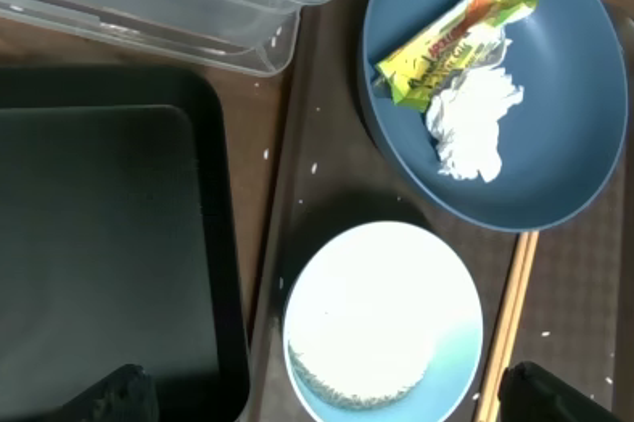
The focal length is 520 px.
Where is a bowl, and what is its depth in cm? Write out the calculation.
Pixel: (386, 263)
Endpoints: (284, 335), (481, 335)
Apparent size = 481 − 284 = 197 px
Actual size ≈ 11.5 cm
Depth = focal length × actual size ÷ apparent size = 520 × 11.5 ÷ 197 = 30.4 cm
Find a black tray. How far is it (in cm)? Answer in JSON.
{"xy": [21, 221], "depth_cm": 26.9}
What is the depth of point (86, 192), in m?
0.281
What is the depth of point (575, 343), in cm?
38.7
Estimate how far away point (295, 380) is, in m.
0.270
